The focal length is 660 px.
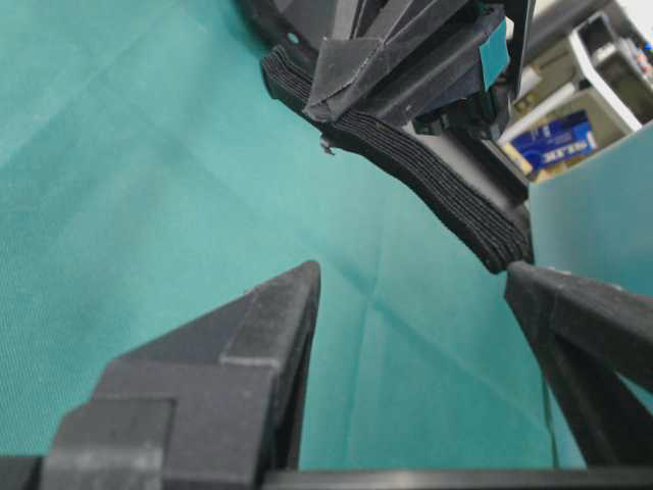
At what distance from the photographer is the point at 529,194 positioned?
0.912m

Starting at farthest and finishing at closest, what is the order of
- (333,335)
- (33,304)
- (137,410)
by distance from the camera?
1. (333,335)
2. (33,304)
3. (137,410)

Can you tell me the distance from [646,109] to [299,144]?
87.96 inches

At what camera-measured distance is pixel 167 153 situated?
1.504 feet

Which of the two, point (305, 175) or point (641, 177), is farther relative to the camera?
point (641, 177)

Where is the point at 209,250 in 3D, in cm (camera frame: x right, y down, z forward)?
(-7.4, -0.2, 43.5)

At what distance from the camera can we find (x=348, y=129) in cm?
22.0

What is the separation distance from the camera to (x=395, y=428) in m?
0.469

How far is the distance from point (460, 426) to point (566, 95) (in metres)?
2.024

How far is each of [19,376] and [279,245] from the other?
8.86 inches

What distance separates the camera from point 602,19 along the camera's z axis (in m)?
2.355

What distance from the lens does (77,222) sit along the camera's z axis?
0.373m

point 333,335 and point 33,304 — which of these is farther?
point 333,335

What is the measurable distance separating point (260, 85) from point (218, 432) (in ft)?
1.824

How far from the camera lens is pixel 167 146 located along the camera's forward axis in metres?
0.463

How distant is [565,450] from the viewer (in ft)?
1.989

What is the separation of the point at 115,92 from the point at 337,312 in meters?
0.221

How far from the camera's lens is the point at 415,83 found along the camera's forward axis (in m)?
0.237

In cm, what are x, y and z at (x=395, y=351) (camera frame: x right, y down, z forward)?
(5.7, 7.7, 52.0)

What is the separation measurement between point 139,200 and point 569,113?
246.4cm

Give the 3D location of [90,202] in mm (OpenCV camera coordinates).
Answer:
(-136, -30, 387)

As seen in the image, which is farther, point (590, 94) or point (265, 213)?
point (590, 94)

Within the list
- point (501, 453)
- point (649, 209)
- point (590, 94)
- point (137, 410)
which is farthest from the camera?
point (590, 94)
